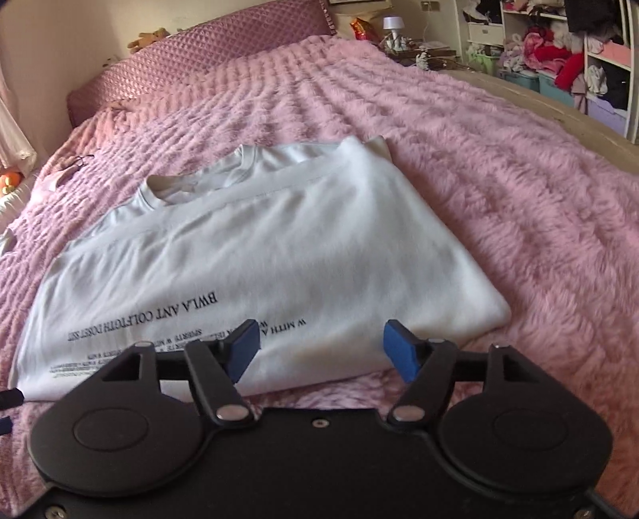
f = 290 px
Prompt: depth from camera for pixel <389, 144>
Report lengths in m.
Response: 0.325 meters

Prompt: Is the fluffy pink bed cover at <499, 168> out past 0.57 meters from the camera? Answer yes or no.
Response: no

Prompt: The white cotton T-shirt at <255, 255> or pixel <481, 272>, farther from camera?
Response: the white cotton T-shirt at <255, 255>

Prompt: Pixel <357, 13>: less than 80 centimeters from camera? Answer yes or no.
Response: no

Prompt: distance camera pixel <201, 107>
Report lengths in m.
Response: 1.029 meters

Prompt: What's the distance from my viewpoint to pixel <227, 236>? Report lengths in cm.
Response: 25.5 centimeters

